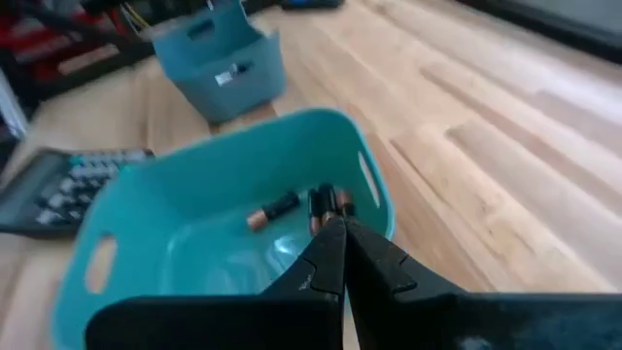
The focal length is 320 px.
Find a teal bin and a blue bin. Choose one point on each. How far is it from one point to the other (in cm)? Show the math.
Teal bin: pixel (194, 194), depth: about 28.4 cm
Blue bin: pixel (219, 63), depth: about 34.9 cm
Offset in the image plane: about 14.2 cm
Depth offset = 34.9 - 28.4 = 6.5 cm
Total distance = sqrt(offset in the image plane^2 + depth offset^2) = sqrt(14.2^2 + 6.5^2) = 15.6 cm
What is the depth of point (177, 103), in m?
0.49
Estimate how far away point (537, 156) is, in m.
0.27
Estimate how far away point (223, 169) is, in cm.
27.3
